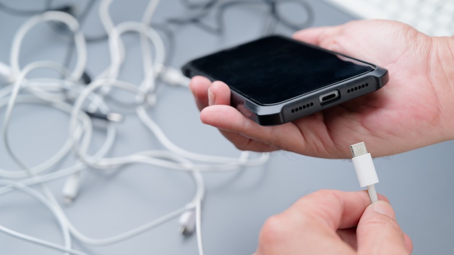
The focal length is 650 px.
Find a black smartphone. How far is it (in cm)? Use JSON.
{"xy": [286, 77], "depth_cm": 41.4}
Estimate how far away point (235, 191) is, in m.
0.445
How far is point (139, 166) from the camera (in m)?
0.460
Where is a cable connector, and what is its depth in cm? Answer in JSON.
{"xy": [365, 169], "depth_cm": 34.9}
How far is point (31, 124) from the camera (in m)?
0.491
